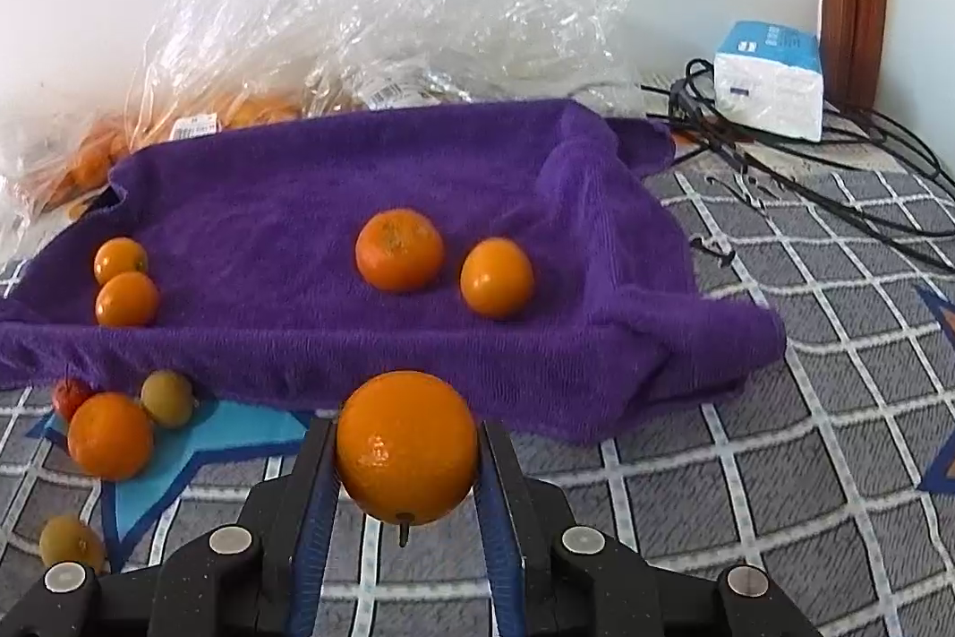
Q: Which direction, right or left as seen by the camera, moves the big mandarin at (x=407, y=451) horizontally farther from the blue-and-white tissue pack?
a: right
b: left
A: b
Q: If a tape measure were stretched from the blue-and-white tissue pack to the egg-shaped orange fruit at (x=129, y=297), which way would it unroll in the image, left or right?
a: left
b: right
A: a
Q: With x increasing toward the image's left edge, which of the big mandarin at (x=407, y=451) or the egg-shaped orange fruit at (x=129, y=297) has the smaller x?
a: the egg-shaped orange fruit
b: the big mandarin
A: b
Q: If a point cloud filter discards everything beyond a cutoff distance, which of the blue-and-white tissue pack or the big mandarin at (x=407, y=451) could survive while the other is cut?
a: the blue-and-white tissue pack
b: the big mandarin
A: b
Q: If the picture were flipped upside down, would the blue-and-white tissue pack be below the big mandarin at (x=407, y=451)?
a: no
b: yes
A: b
